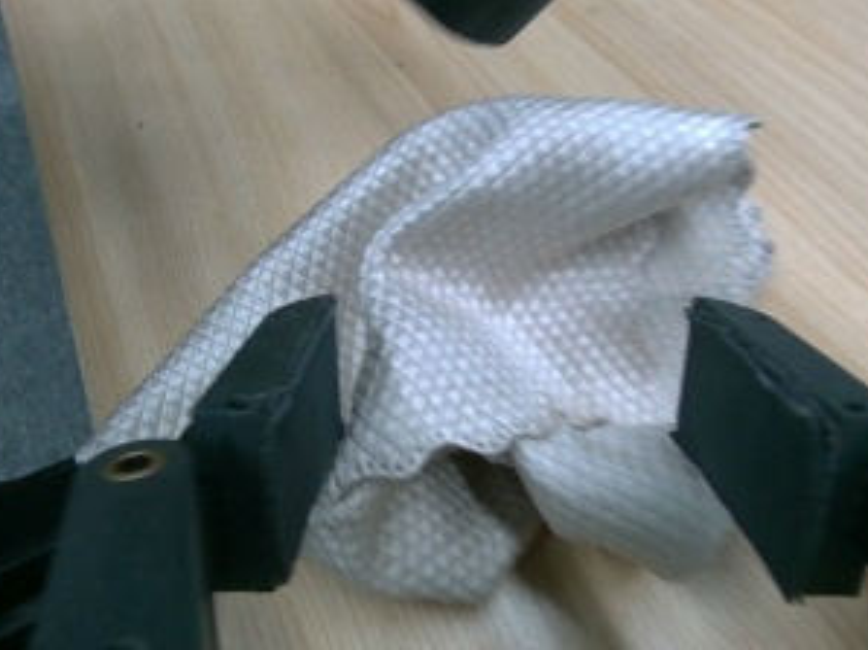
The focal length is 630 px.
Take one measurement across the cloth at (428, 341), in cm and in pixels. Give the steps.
Physical size ≈ 9.4 cm
Opposite edges: (397, 593), (457, 112)
Apparent size = √((457 − 397)² + (593 − 112)²) = 485 px
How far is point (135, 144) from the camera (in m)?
0.196
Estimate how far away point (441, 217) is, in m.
0.100
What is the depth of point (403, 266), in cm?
10.2
